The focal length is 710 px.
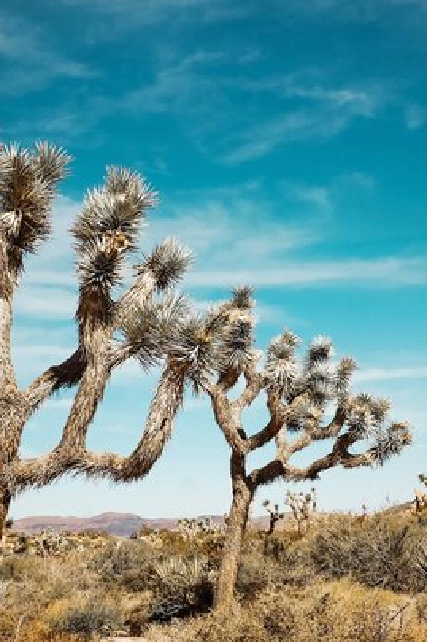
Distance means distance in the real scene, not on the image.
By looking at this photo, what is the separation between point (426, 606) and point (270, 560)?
607 centimetres

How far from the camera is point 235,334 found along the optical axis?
13.5 m

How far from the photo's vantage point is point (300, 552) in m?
17.7

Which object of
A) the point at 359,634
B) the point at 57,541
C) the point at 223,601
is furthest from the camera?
the point at 57,541

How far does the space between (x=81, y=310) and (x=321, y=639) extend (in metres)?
5.92

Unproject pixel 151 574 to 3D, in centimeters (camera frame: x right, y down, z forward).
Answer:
(-139, 577, 1667)

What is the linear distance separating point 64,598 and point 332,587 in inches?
229

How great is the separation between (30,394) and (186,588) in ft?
24.0

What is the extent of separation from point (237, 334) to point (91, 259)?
4.60 metres

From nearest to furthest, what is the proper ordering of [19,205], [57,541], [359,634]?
[359,634] < [19,205] < [57,541]

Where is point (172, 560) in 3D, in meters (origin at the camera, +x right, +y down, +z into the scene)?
(-0.88, 5.19, 15.86)

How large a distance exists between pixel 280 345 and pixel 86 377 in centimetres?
698

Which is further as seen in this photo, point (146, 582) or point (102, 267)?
point (146, 582)

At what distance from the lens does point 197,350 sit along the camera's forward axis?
11.3m

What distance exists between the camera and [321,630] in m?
4.87

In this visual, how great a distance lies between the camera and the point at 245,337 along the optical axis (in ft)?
44.3

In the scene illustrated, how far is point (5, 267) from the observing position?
9.02 m

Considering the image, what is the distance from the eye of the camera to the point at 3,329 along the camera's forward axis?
355 inches

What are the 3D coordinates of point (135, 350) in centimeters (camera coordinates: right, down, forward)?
(-112, 42, 1043)

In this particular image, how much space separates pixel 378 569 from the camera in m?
14.3

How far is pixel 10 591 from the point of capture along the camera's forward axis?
49.7ft

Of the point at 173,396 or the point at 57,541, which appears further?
the point at 57,541

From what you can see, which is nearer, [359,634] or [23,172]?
[359,634]
